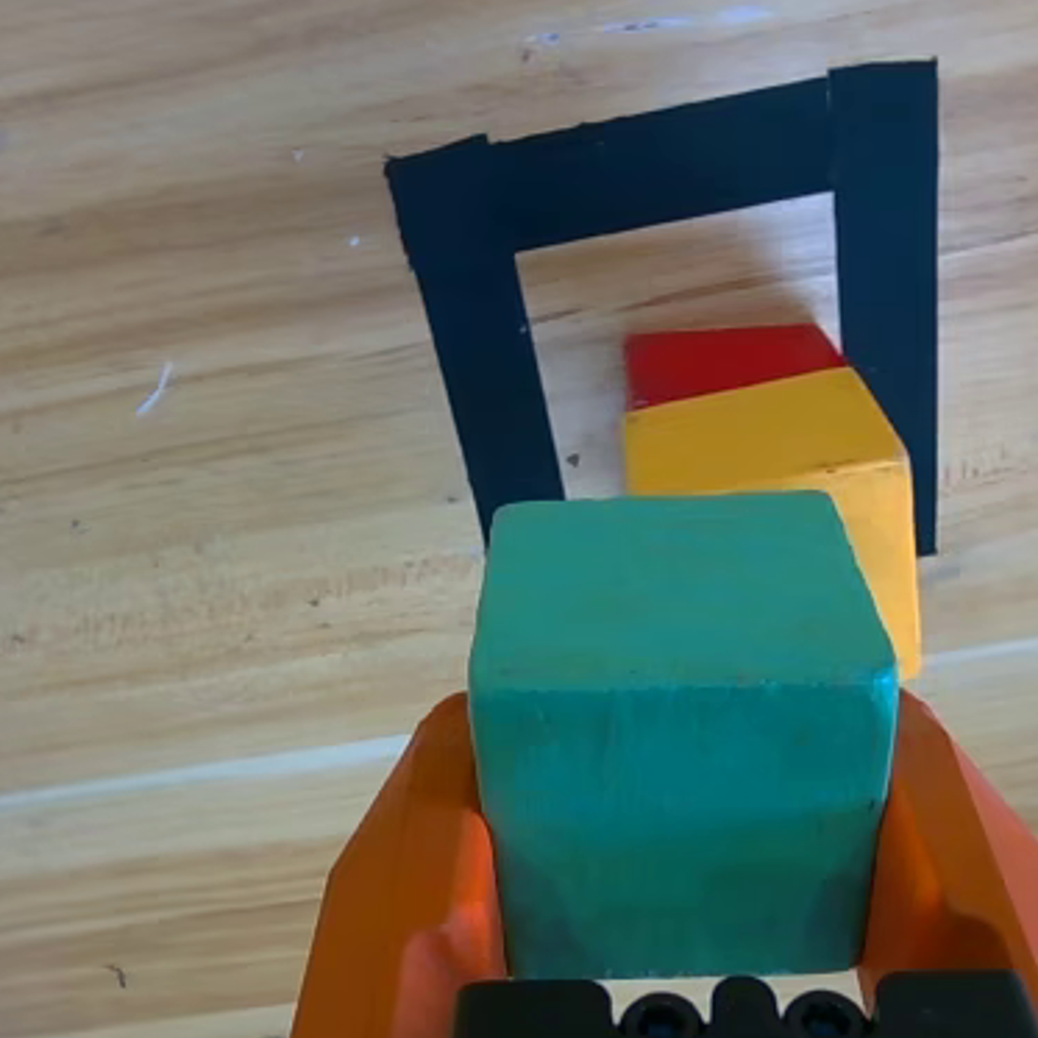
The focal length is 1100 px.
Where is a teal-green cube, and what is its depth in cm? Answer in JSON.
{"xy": [688, 685], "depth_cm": 10.4}
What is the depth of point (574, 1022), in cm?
7.7
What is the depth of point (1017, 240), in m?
0.214
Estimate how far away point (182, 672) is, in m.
0.265
